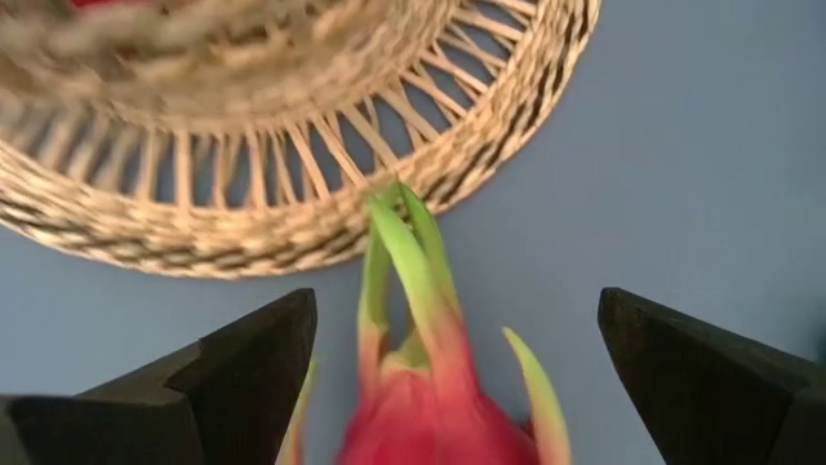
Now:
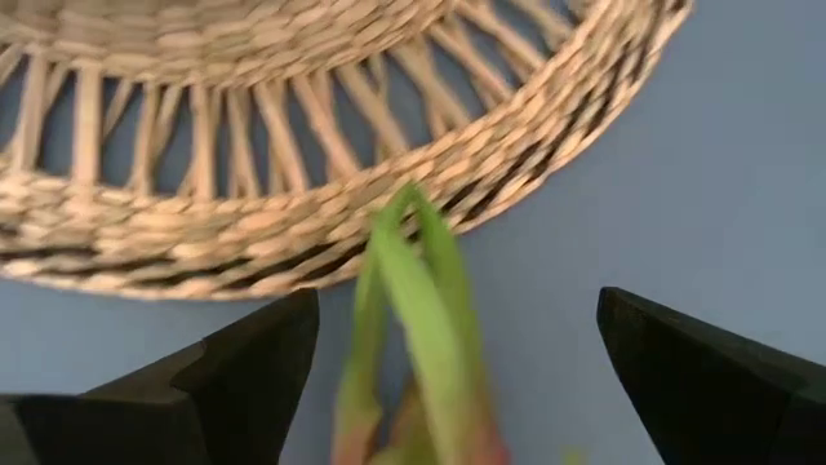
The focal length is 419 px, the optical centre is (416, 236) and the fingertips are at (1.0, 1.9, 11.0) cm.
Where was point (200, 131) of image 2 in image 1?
[254, 162]
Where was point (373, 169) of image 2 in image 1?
[373, 175]
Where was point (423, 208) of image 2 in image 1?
[408, 195]
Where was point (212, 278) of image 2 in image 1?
[270, 259]
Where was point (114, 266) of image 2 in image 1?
[206, 258]
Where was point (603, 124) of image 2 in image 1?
[536, 124]
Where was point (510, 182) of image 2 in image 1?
[470, 173]
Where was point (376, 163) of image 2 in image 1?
[375, 170]
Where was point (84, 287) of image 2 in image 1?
[190, 273]
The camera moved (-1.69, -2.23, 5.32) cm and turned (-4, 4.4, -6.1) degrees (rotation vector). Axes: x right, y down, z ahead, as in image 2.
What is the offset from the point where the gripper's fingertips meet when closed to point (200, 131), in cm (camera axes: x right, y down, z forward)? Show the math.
In image 1: (254, 162)
Lens distortion: small
Corrected for the turn = (254, 162) rotated by (4, -4.4, 6.1) degrees = (224, 109)
Shift in x = 224 − 200 = 24 px
Pixels from centre = 224 − 416 = -192 px
Depth = (focal length × move right − pixels from centre × move ahead) ÷ shift = (419 × (-1.69) − (-192) × 5.32) ÷ 24 = (-708.11 − (-1021.44)) ÷ 24 = 313.33 ÷ 24 = 13.1 cm
Right of the camera = (x − centre x) × depth ÷ focal length = (200 − 416) × 13.1 ÷ 419 = -6.8 cm
Down from the camera = (y − centre y) × depth ÷ focal length = (131 − 236) × 13.1 ÷ 419 = -3.3 cm
From the fingertips = (right, down, depth) − fingertips = (-6.8, -3.3, 13.1) − (1.0, 1.9, 11.0) = (-7.8, -5.2, 2.1) cm
Between the fingers? no
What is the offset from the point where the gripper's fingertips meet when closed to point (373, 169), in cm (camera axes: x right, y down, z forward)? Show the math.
In image 1: (373, 175)
Lens distortion: small
Corrected for the turn = (373, 175) rotated by (4, -4.4, 6.1) degrees = (348, 138)
Shift in y = 138 − 169 = -31 px
Pixels from centre = 138 − 236 = -98 px
Depth = (focal length × move down − pixels from centre × move ahead) ÷ shift = (419 × (-2.23) − (-98) × 5.32) ÷ (-31) = (-934.37 − (-521.36)) ÷ (-31) = -413.01 ÷ (-31) = 13.3 cm
Right of the camera = (x − centre x) × depth ÷ focal length = (373 − 416) × 13.3 ÷ 419 = -1.4 cm
Down from the camera = (y − centre y) × depth ÷ focal length = (169 − 236) × 13.3 ÷ 419 = -2.1 cm
From the fingertips = (right, down, depth) − fingertips = (-1.4, -2.1, 13.3) − (1.0, 1.9, 11.0) = (-2.4, -4.0, 2.3) cm
Between the fingers? no
